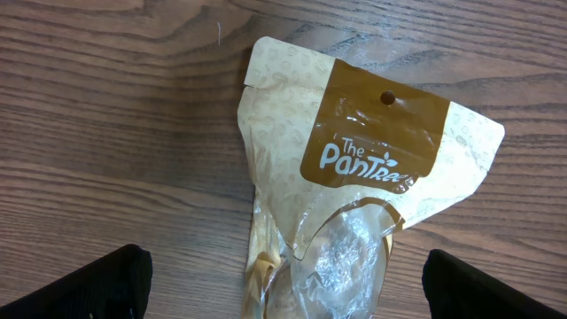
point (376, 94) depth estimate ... 6.0 inches.
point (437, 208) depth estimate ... 6.9 inches.
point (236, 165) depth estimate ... 8.0 inches.
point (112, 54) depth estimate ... 7.1 inches.
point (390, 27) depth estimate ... 6.9 inches.
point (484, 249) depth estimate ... 8.8 inches.
